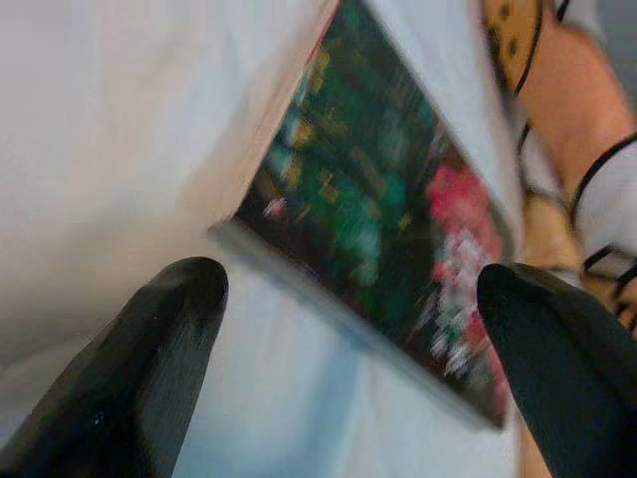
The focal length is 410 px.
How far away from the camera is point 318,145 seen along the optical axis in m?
0.14

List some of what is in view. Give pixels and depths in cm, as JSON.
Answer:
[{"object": "book", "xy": [388, 218], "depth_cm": 16.9}]

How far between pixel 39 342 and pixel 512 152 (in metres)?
0.36

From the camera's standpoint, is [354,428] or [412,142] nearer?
[354,428]

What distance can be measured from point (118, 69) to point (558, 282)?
0.12 metres

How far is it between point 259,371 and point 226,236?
0.04 meters

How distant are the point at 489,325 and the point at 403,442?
0.344 feet

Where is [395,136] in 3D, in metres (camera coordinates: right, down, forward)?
(0.035, -0.046, 0.186)

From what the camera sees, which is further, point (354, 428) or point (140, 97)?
point (354, 428)

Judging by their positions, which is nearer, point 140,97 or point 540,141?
point 140,97

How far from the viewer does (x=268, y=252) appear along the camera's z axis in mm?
123

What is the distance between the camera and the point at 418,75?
0.24m

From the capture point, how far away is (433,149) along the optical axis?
213mm

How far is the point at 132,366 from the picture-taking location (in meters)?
0.06

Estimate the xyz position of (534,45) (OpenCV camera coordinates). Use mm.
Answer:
(181, -162, 339)

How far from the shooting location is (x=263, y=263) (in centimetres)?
12.7

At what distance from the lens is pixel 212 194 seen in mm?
117

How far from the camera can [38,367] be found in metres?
0.08
